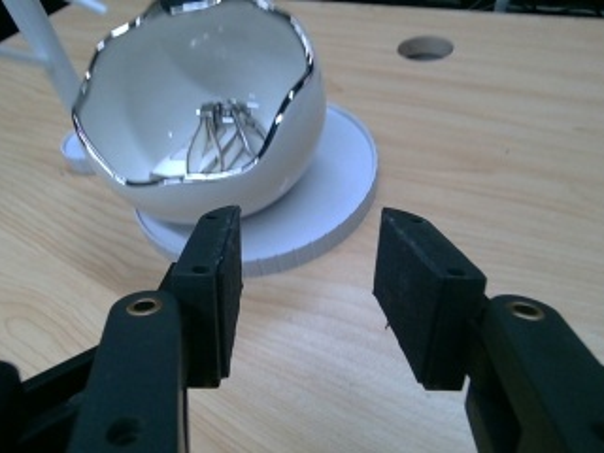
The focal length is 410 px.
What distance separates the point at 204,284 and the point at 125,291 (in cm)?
18.9

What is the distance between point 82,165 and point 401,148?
243 mm

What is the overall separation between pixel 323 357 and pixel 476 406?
5.25 inches

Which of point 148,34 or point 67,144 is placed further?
point 67,144

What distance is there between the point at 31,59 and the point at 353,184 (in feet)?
0.730

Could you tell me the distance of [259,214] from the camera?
24.8cm

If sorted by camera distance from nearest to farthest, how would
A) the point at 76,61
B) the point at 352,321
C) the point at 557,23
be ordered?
the point at 352,321 → the point at 557,23 → the point at 76,61

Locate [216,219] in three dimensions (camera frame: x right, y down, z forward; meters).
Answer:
(-0.021, -0.002, 0.097)

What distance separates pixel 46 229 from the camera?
28.0 cm

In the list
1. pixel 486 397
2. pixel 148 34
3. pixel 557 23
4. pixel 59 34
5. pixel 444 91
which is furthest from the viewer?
pixel 59 34

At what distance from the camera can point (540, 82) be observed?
33.0 centimetres

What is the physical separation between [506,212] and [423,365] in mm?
194

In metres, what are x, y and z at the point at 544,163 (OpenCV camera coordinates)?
(0.155, -0.041, 0.271)

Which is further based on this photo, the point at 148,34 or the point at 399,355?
the point at 148,34

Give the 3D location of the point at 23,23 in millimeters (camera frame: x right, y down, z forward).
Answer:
(-178, -130, 250)

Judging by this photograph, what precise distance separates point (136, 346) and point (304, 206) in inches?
7.61

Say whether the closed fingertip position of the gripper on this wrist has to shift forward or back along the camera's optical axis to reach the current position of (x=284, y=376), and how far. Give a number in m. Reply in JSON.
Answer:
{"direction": "forward", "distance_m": 0.083}

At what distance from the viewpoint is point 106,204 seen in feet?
0.951

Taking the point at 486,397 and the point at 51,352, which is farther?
the point at 51,352

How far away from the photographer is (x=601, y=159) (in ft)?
0.878

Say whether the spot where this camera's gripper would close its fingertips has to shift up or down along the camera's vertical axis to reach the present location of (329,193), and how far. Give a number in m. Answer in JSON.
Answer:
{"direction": "up", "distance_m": 0.027}

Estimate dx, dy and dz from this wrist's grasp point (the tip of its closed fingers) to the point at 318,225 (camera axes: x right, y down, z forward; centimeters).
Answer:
(0.7, -0.7, 12.4)

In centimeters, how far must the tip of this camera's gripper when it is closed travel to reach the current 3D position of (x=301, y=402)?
10.5

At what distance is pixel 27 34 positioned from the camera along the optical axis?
256 millimetres

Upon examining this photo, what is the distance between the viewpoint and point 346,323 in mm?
210

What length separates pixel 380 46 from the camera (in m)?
0.397

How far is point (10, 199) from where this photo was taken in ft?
1.009
